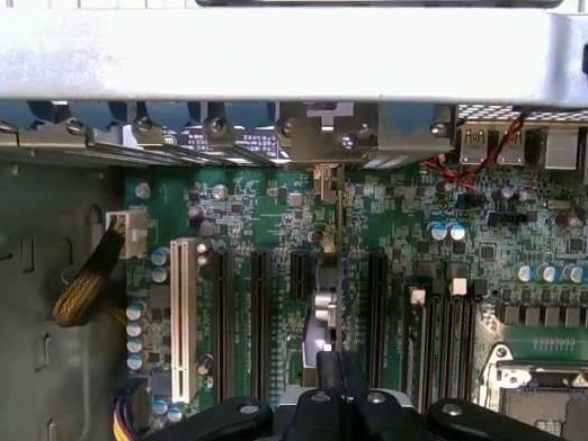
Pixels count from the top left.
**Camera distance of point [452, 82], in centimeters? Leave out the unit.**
8.0

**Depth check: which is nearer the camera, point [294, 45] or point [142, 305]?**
point [294, 45]

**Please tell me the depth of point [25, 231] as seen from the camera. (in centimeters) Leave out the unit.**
17.5

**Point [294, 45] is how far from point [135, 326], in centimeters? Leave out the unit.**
20.1

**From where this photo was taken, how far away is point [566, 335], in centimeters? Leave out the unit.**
22.9

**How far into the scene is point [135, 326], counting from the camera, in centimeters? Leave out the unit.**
23.9

